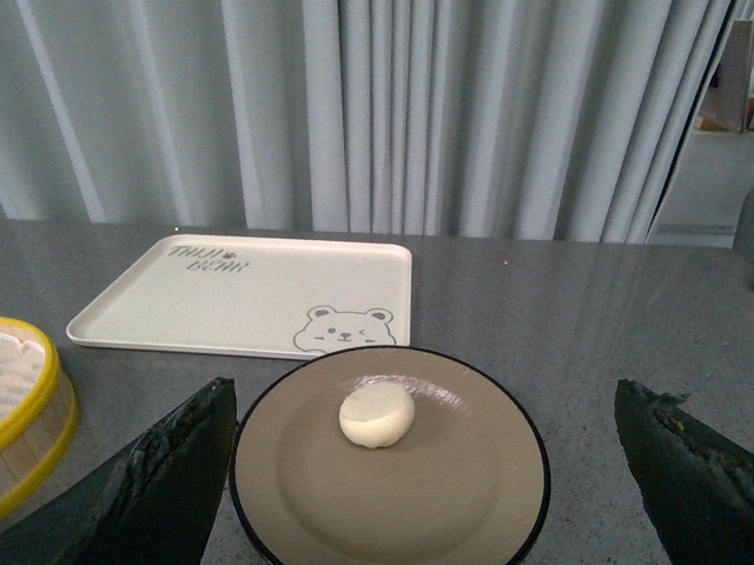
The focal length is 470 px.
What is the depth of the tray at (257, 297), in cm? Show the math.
Actual span ≈ 37.7 cm
Opposite edges: (106, 289), (410, 305)
Span in pixels = √((410 − 106)² + (305 − 289)²) = 304 px
Depth = focal length × actual span / span in pixels = 470 × 37.7 / 304 = 58.3 cm
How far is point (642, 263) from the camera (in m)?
0.69
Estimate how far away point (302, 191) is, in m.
0.75
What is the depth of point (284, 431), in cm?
36.6
